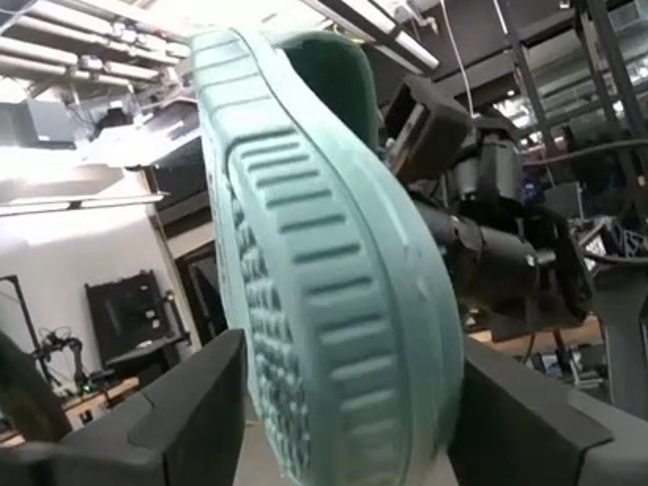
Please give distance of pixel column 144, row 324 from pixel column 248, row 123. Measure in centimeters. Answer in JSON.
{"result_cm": 476}
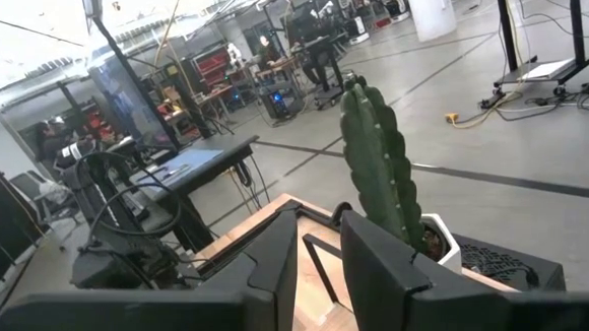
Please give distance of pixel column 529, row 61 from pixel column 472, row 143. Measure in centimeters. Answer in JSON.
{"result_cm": 142}
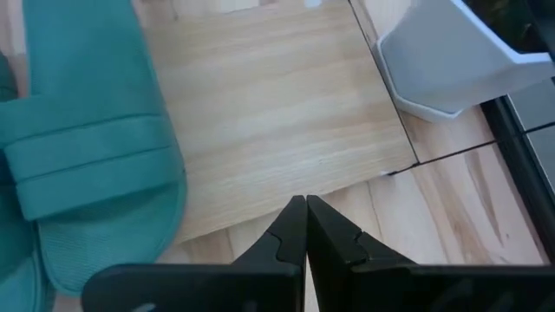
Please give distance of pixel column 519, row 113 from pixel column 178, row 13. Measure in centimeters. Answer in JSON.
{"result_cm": 41}
